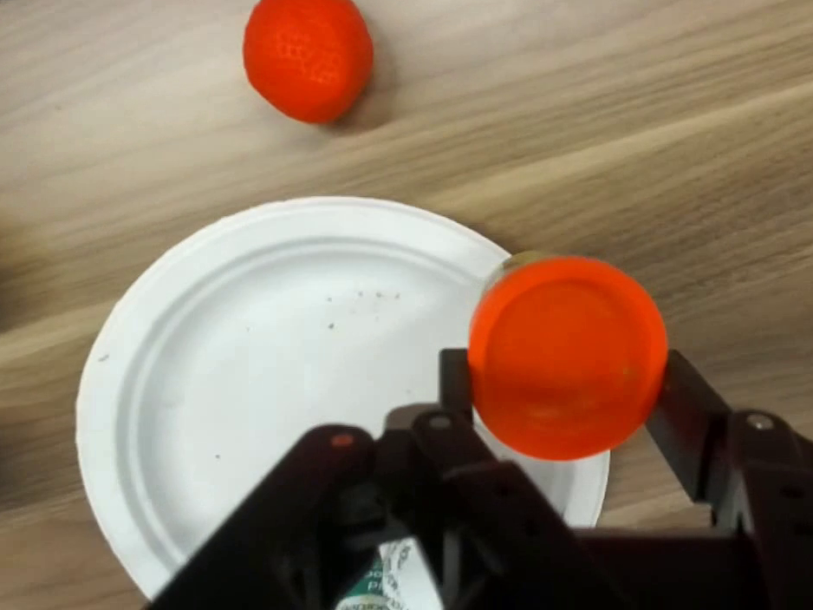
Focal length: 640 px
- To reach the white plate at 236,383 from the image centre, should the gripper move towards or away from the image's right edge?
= away from
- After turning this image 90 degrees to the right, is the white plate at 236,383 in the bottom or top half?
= top
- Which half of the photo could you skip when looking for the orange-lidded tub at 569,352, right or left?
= left
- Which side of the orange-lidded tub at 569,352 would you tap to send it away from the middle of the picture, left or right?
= left
